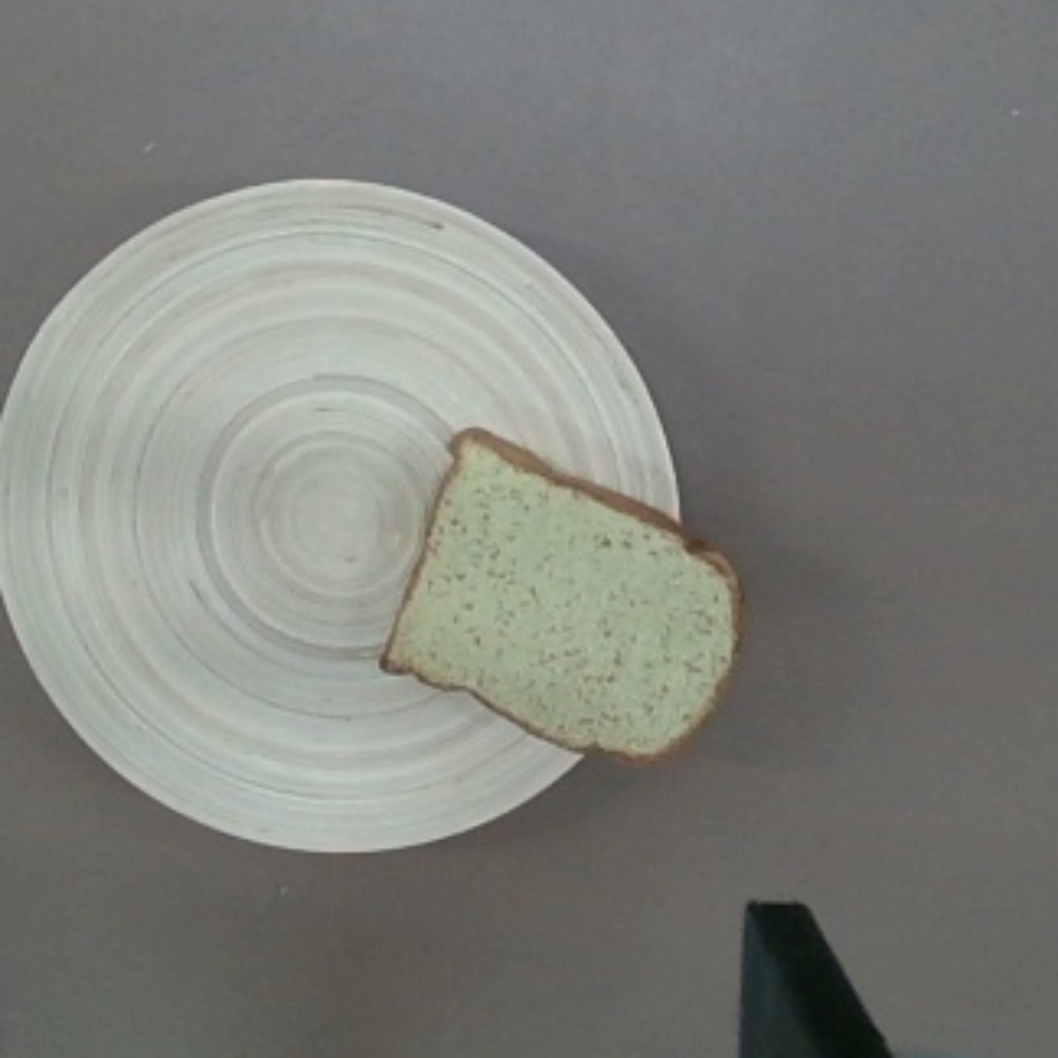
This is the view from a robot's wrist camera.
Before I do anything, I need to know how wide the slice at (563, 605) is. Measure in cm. It measures about 13.7 cm.
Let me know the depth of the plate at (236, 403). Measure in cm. I'd say 56.0 cm.
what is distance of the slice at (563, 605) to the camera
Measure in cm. That's 53.4 cm.
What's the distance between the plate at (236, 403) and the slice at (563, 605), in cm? That's roughly 16.8 cm.
